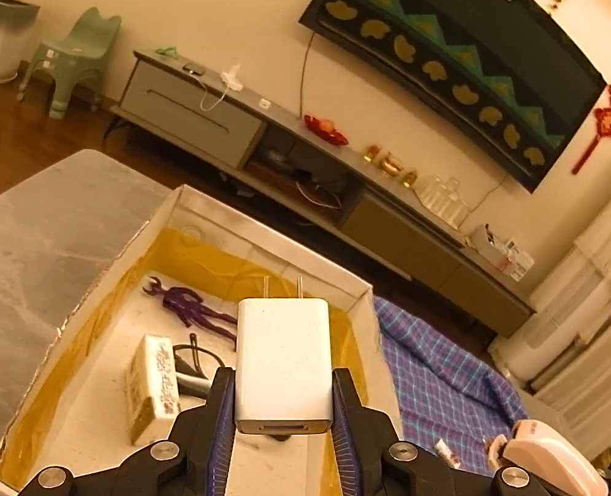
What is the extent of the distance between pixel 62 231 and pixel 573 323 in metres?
2.21

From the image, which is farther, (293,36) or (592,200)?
(592,200)

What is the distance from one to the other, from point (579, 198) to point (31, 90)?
3.12 m

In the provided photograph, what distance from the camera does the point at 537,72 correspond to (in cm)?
143.1

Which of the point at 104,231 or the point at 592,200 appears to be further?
the point at 592,200

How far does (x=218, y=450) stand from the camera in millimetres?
77

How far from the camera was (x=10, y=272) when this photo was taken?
28.4cm

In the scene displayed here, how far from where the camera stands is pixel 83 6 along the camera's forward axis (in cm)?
141.8

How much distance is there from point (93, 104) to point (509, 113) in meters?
2.05

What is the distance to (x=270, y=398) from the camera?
102 millimetres

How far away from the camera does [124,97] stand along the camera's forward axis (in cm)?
139.6

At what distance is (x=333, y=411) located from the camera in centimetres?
10.1

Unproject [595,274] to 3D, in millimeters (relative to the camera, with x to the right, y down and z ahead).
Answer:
(1541, 98, 1574)

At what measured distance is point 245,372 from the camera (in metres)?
0.11

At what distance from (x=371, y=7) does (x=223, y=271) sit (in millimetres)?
1515

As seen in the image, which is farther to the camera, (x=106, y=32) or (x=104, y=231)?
(x=106, y=32)

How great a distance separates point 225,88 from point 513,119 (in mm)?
1327

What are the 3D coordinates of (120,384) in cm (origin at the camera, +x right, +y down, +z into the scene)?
(-15.3, 11.1, 27.2)

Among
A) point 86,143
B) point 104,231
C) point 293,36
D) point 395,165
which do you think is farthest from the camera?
point 395,165

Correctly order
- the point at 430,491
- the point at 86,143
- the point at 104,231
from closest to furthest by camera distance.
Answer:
1. the point at 430,491
2. the point at 104,231
3. the point at 86,143

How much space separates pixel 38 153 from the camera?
1.19 metres

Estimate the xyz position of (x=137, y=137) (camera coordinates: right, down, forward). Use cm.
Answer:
(-81.8, -56.1, 169.1)

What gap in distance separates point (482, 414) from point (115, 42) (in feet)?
6.78
